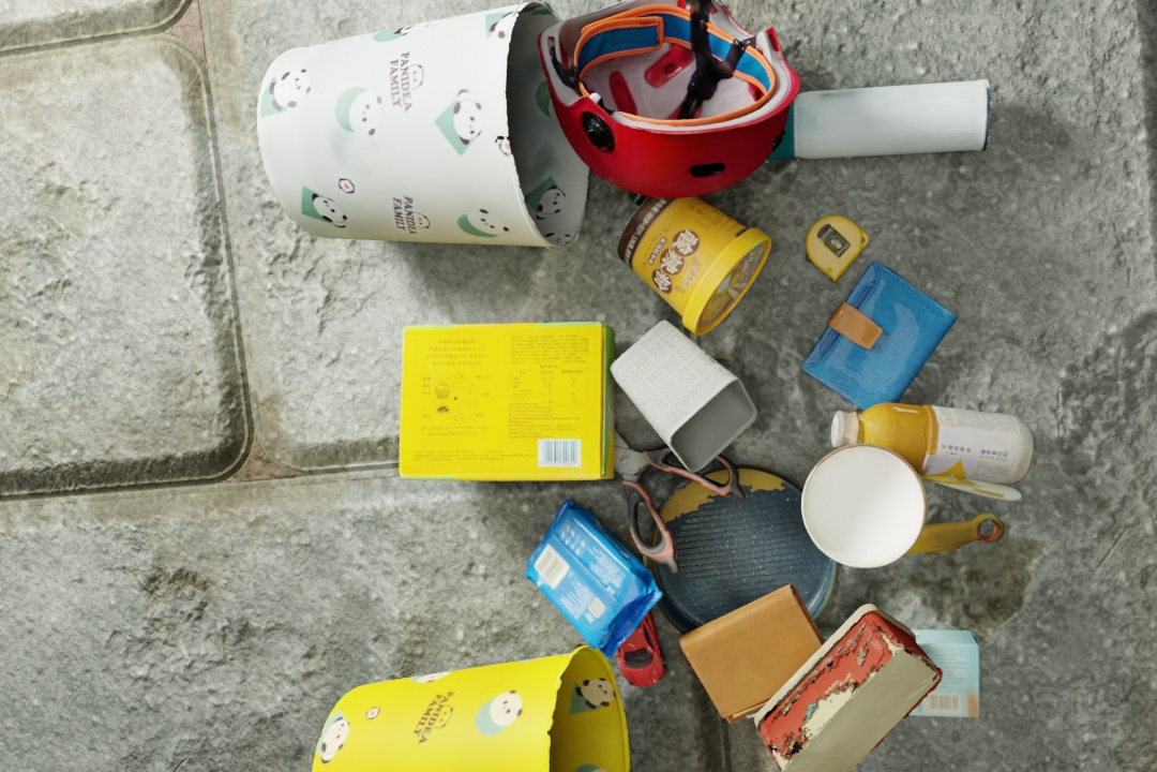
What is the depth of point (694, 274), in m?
0.91
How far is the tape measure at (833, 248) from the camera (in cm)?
98.8
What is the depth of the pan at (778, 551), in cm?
98.9
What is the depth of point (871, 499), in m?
0.89
